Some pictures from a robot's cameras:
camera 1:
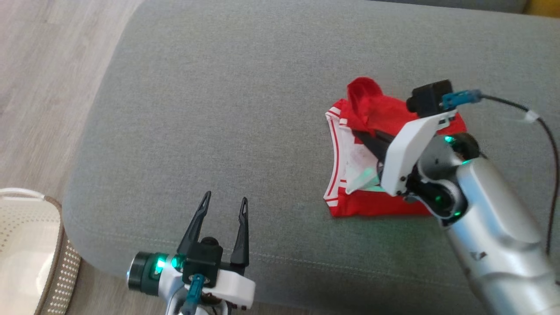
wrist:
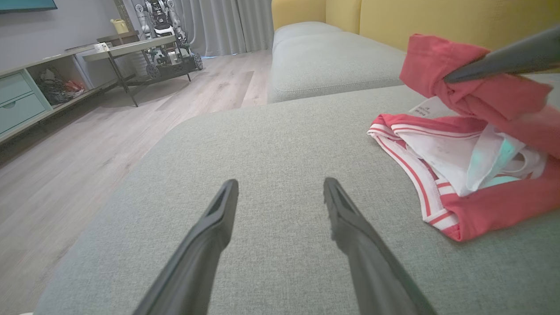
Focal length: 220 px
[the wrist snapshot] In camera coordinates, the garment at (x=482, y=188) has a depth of 0.2 m.
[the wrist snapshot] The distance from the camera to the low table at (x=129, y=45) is 1.7 m.
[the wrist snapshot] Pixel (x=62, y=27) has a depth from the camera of 1.9 m.
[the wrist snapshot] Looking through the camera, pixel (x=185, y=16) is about 3.1 m away.
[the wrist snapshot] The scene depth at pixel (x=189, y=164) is 0.3 m.
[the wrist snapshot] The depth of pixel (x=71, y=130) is 1.6 m.
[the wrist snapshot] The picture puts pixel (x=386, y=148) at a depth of 0.3 m.
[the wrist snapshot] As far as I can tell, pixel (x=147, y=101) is 1.9 m from the camera.
